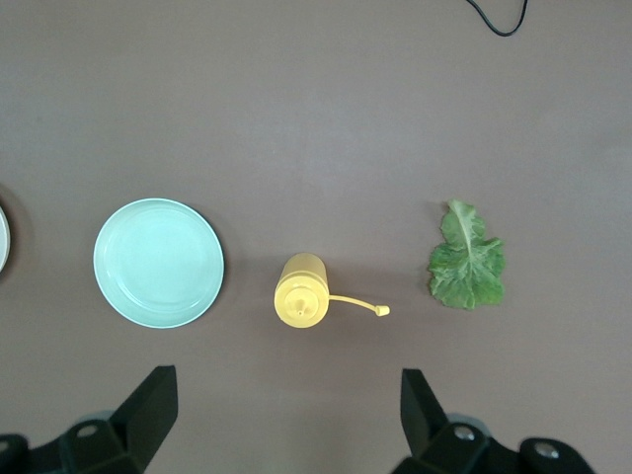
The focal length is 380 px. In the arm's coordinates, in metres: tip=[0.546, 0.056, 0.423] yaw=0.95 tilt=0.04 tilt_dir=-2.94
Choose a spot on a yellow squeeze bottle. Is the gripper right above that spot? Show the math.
Yellow squeeze bottle: at (301, 295)
Where the gripper would land: (317, 253)
Offset right in the image ≈ -0.014 m
Offset up in the image ≈ -0.025 m
Image right, in the arm's axes = (cos(yaw), sin(yaw)) = (cos(0.95), sin(0.95)) = (0.582, 0.813)
Image up, in the arm's axes = (-sin(yaw), cos(yaw)) = (-0.813, 0.582)
Move = offset right × image right + offset up × image up = -0.014 × (0.582, 0.813) + (-0.025) × (-0.813, 0.582) = (0.012, -0.026) m
Goal = tip + move = (0.546, 0.056) + (0.012, -0.026) = (0.558, 0.030) m
Distance to move = √(0.012² + (-0.026)²) = 0.029 m
Lined up (within 0.02 m)? 0.029 ≥ 0.02, so no
